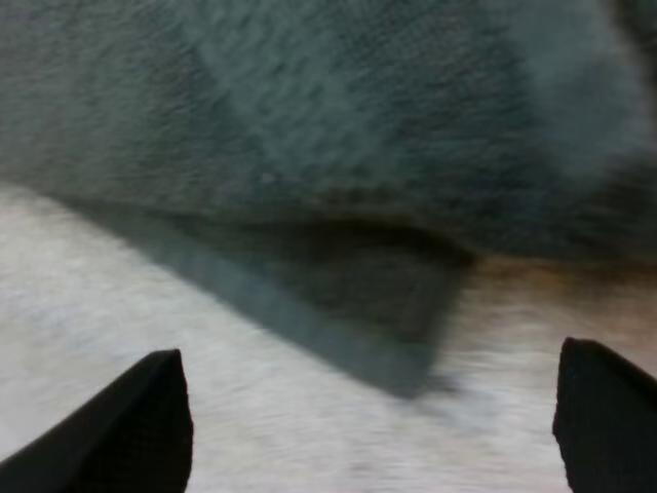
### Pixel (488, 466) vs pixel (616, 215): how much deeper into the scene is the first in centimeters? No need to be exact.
3

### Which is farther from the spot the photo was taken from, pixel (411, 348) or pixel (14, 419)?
pixel (14, 419)

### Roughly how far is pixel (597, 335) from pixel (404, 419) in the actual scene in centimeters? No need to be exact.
6

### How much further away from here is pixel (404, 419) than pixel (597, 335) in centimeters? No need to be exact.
3

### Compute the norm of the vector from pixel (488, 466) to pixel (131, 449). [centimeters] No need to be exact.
10

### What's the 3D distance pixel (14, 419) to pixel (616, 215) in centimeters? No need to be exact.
24

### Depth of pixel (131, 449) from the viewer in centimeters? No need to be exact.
8

